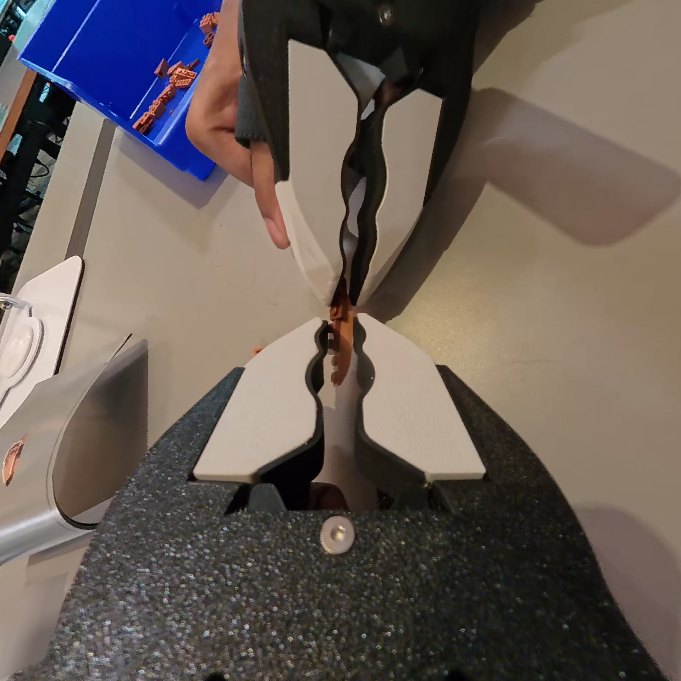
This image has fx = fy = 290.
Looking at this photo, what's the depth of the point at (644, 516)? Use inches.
Roughly 3.9 in

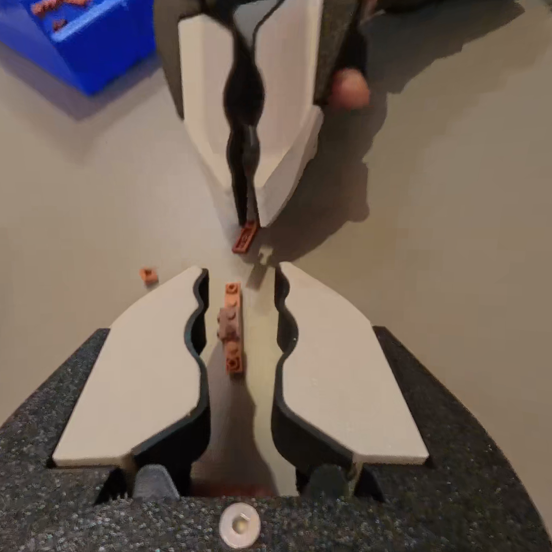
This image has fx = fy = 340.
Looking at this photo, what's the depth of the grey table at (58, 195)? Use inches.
Roughly 9.2 in

